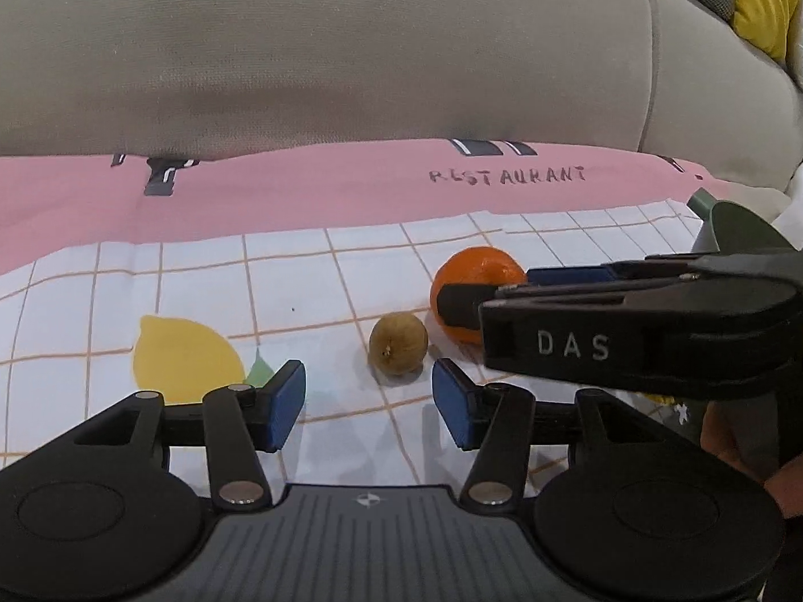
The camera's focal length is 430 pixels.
[request] Estimate the small brown kiwi located at (x=398, y=343)'s real width, not how big it looks in the image.
[reply] roughly 2.6 centimeters
